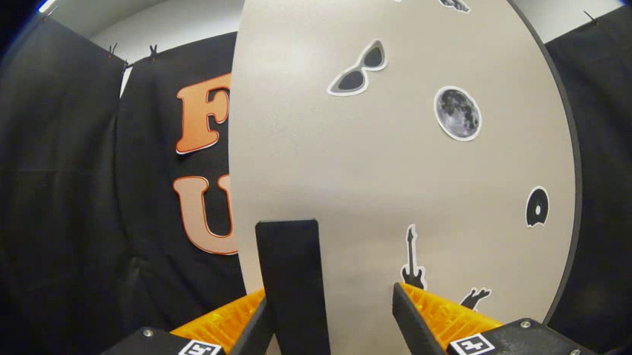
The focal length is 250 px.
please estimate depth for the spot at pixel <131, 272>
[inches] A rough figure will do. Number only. 27
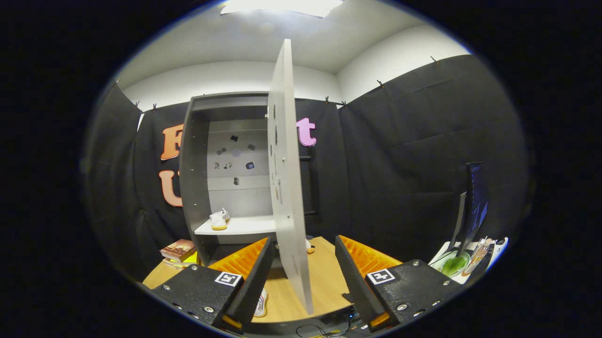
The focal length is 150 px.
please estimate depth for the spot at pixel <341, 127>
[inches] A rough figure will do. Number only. 51
